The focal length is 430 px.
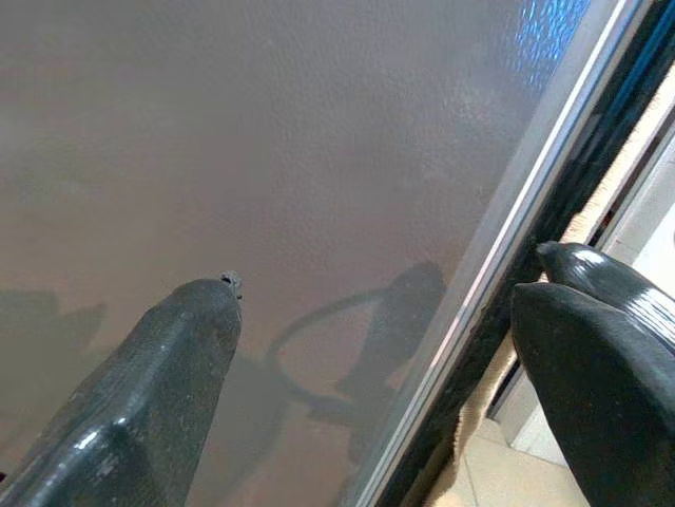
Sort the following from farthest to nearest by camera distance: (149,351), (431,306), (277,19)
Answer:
(431,306)
(277,19)
(149,351)

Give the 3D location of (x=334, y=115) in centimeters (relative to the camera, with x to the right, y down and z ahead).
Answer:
(-0.4, -6.4, 19.9)

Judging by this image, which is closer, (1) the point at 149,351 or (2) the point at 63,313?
(1) the point at 149,351

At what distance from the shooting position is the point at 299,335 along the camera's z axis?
0.251m

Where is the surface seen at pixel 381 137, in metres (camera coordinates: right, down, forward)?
(0.017, -0.055, 0.202)

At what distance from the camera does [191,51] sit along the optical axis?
0.630 feet

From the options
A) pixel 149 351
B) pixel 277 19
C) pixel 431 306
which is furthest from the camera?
pixel 431 306

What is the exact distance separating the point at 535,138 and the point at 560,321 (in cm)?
14.5

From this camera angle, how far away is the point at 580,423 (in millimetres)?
75

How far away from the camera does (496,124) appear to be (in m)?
0.199

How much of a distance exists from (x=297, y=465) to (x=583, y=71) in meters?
0.282

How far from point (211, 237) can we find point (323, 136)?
80 millimetres

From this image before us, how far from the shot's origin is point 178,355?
0.067 meters

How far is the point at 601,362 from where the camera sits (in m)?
0.070

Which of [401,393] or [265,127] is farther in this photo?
[401,393]

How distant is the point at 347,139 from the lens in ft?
0.666

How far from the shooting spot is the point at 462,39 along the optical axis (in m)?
0.184

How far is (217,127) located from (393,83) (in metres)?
0.085

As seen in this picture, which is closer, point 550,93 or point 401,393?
point 550,93

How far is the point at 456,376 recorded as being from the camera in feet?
0.836

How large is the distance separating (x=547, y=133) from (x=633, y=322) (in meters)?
0.152

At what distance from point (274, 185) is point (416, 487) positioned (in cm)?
21.6

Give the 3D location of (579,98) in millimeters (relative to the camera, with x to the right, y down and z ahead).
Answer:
(106, -71, 194)
